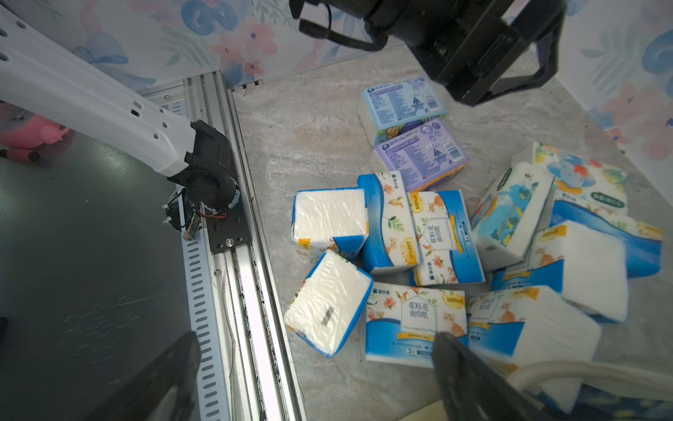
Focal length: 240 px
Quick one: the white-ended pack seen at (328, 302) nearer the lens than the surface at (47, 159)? yep
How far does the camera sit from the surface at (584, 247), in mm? The camera is 283mm from the surface at (584, 247).
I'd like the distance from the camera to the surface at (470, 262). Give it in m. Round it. Roughly 0.34m from the viewpoint.
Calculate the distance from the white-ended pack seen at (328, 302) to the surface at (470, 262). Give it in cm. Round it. ~22cm
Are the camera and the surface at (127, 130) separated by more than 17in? nope
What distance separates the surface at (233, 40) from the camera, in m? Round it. 0.51m.
